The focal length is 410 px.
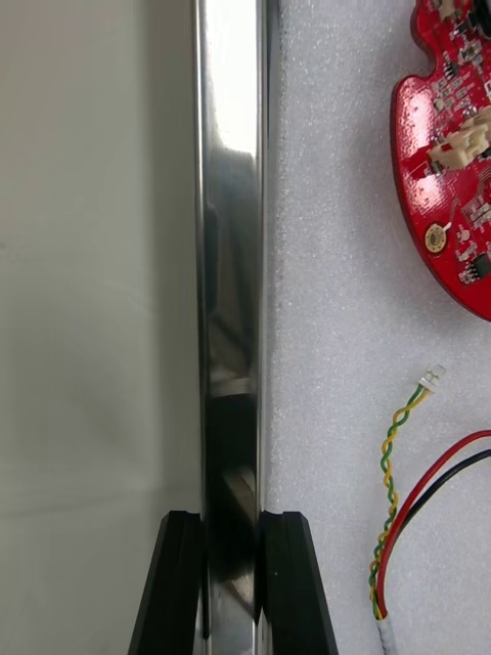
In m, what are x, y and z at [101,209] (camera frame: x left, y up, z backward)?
(0.033, 0.029, -0.099)

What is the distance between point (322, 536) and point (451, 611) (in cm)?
6.8

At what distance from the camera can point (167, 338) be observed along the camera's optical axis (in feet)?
0.358

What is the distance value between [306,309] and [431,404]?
0.176ft

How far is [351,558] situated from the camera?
0.135m

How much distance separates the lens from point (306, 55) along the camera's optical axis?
0.099m

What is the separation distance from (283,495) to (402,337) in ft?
0.198

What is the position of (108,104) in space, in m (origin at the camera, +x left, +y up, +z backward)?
(0.030, 0.053, -0.095)

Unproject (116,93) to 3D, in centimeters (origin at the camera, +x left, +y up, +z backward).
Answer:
(2.9, 5.5, -9.4)

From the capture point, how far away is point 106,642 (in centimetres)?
12.5

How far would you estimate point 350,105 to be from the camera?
104 mm

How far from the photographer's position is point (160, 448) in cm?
11.5

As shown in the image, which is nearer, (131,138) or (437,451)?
(131,138)

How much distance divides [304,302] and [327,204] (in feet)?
0.089

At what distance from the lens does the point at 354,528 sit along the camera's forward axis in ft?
0.434

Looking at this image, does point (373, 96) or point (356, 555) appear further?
point (356, 555)

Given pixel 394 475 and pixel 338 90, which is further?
pixel 394 475

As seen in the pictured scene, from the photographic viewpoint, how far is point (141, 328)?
0.107 meters

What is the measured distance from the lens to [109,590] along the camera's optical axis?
12.1 centimetres

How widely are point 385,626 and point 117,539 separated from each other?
0.101 m

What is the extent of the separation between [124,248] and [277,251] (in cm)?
4.0
